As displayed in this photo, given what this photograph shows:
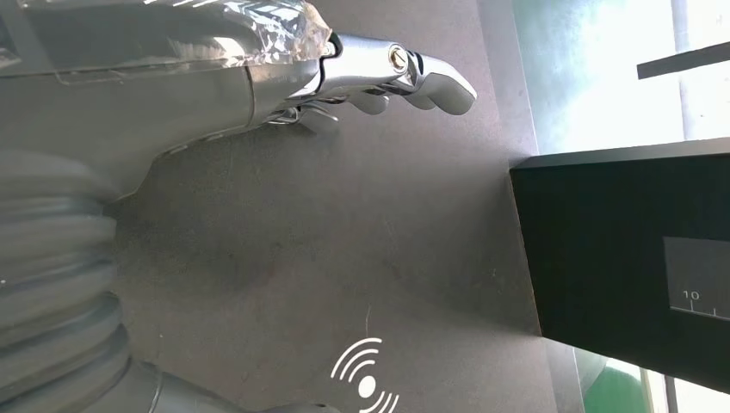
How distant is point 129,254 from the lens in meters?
0.120

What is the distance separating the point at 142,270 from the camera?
0.402ft

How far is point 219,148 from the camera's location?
138 mm

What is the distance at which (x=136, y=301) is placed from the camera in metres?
0.122

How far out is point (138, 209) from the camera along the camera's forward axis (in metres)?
0.121

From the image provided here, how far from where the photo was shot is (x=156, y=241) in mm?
125
